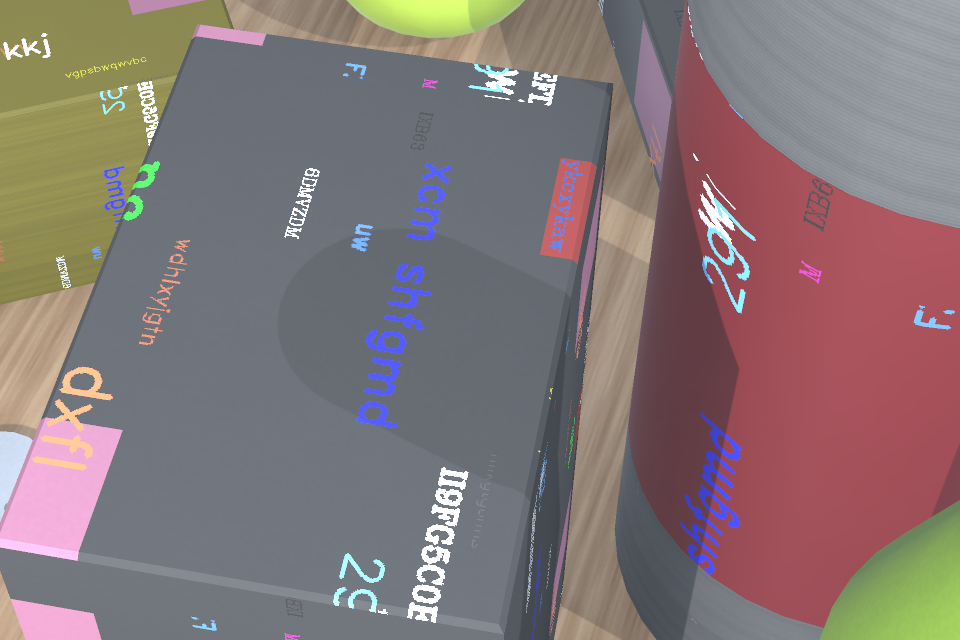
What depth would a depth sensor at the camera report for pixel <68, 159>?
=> 41.5 centimeters
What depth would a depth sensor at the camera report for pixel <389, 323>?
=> 25.1 centimeters
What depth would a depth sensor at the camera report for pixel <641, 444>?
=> 36.4 centimeters
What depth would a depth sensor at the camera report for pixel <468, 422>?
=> 24.2 centimeters
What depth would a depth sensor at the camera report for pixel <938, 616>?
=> 21.3 centimeters
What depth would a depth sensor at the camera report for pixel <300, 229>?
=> 26.1 centimeters
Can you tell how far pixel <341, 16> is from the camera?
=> 50.7 centimeters
